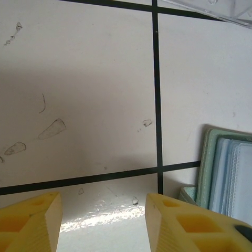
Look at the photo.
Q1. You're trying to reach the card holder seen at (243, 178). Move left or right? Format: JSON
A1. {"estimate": "right"}

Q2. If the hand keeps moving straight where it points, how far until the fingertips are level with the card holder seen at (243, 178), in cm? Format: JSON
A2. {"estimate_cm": 4.2}

